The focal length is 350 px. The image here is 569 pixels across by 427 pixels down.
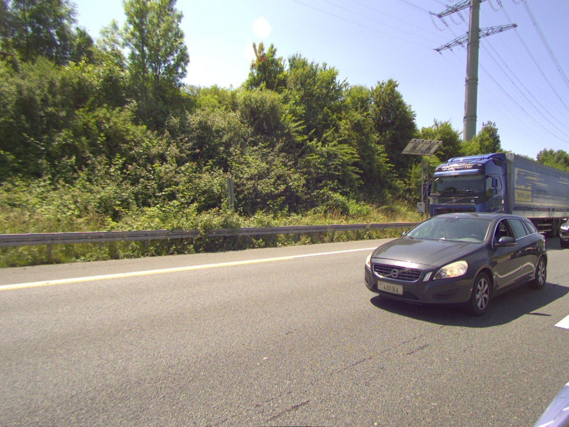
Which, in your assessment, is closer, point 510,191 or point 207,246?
point 207,246

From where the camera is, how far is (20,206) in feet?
36.8

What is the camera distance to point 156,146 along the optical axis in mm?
16319

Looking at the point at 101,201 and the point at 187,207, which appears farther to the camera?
the point at 187,207

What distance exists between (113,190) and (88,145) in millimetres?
4106

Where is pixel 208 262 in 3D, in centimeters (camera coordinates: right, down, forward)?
(-213, 131, 996)

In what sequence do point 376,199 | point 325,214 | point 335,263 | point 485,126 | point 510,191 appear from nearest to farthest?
point 335,263 < point 510,191 < point 325,214 < point 376,199 < point 485,126

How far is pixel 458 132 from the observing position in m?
38.5

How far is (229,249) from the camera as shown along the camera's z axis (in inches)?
518

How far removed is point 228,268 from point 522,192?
14.6 m

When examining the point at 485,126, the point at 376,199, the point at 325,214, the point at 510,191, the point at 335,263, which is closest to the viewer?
the point at 335,263

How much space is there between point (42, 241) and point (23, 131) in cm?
687

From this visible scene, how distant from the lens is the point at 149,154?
52.0 ft

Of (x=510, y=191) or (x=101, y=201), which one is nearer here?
(x=101, y=201)

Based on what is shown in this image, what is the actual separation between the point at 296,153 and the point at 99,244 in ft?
44.2

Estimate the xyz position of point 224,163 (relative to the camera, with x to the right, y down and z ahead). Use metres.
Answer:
(-3.26, -2.59, 19.19)

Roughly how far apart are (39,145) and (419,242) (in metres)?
15.4

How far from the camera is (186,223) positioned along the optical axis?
1275 cm

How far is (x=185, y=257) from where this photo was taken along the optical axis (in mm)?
11031

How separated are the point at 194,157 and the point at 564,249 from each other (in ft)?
56.9

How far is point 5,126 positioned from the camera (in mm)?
13901

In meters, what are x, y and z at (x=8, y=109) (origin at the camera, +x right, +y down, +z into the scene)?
(-10.81, -3.93, 14.11)

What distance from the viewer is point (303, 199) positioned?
64.4 feet
